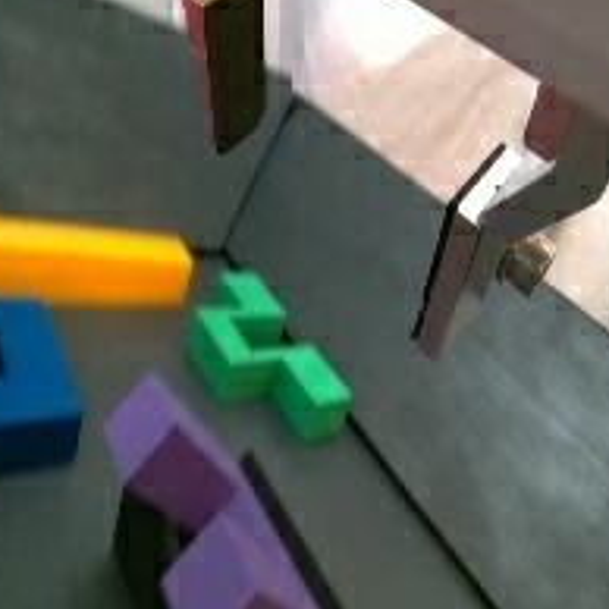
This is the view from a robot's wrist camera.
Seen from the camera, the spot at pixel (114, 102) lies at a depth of 516 millimetres.
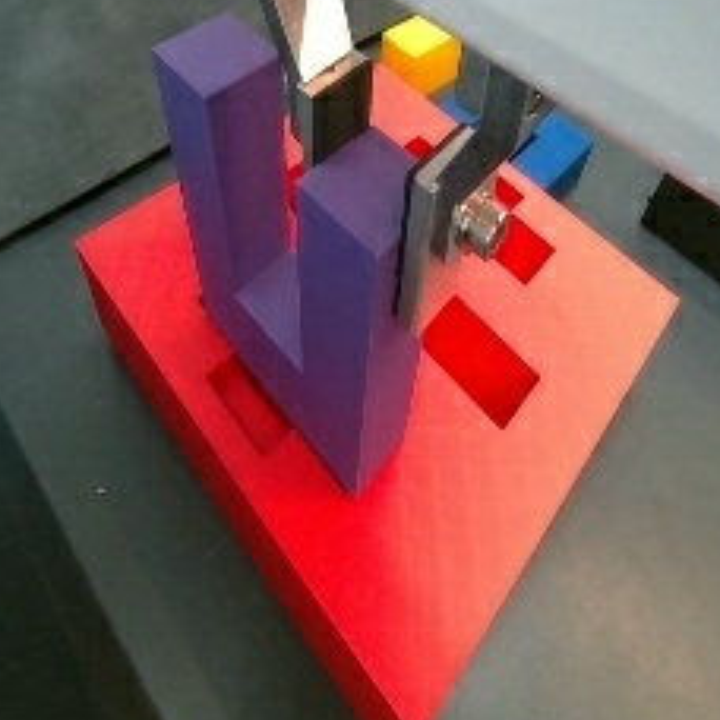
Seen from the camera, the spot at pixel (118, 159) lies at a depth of 344 millimetres.
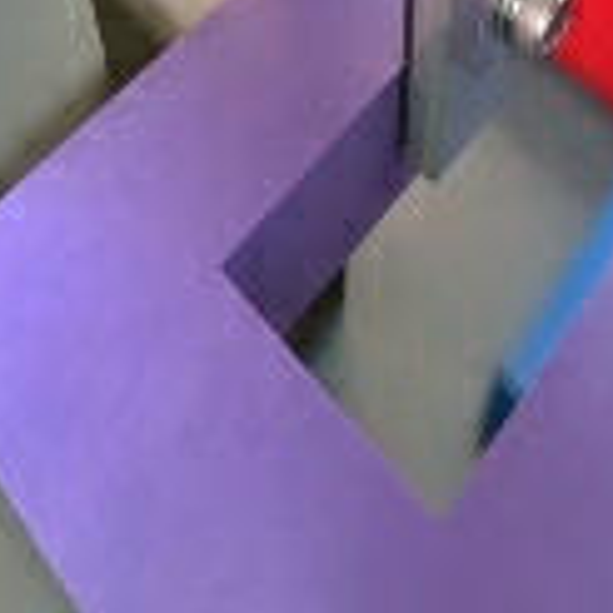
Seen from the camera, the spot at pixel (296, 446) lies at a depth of 106 millimetres.
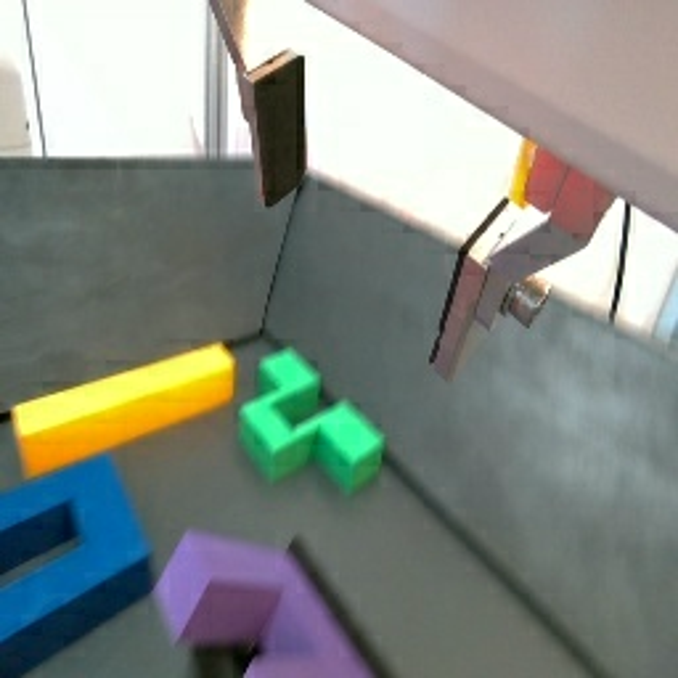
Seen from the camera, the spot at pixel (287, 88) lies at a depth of 140 millimetres.
